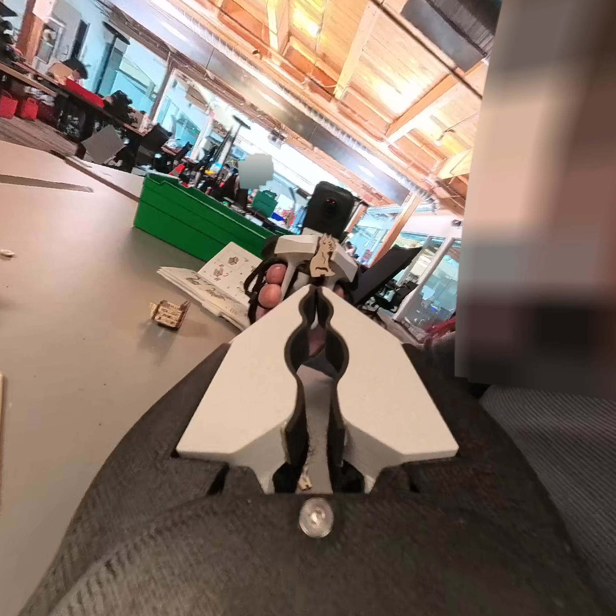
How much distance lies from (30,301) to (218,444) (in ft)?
0.887

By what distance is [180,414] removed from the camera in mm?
73

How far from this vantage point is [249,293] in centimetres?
25.8

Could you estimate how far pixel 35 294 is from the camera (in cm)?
25.5

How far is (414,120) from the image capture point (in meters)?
4.524

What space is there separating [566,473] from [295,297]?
27.1 centimetres

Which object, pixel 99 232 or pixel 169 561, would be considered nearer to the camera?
pixel 169 561

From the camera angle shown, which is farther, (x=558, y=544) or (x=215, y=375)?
(x=215, y=375)

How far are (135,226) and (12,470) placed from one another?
513 millimetres

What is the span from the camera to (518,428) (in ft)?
0.894

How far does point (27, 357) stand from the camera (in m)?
0.196

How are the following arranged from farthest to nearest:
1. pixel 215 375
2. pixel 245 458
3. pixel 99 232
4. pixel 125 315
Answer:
1. pixel 99 232
2. pixel 125 315
3. pixel 215 375
4. pixel 245 458

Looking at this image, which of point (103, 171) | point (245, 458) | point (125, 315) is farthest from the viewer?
point (103, 171)

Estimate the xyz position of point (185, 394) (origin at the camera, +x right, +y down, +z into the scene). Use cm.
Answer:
(-3.2, 2.3, 7.8)

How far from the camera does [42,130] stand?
4479 millimetres

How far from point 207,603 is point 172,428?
37 mm

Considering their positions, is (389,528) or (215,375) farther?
(215,375)

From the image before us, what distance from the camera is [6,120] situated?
3.934 meters

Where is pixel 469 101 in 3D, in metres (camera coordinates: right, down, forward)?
(2.165, -2.744, 3.935)

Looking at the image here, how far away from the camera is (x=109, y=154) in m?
3.670

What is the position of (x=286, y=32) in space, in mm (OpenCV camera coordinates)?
(-335, -4433, 4936)

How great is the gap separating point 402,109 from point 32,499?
6.267 metres

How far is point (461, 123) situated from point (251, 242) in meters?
5.246
